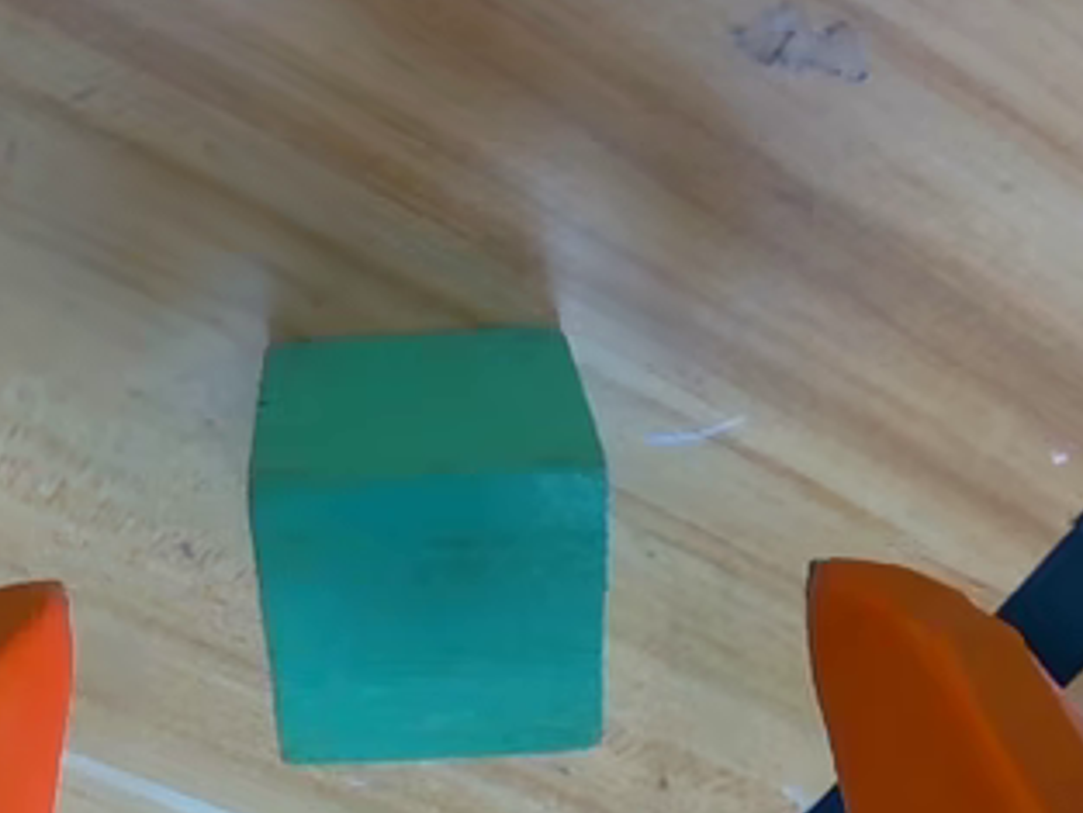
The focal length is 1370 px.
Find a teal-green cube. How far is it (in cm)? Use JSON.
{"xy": [423, 465], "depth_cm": 15.3}
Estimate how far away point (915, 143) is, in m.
0.170
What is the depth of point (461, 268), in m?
0.179
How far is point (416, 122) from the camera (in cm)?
16.9
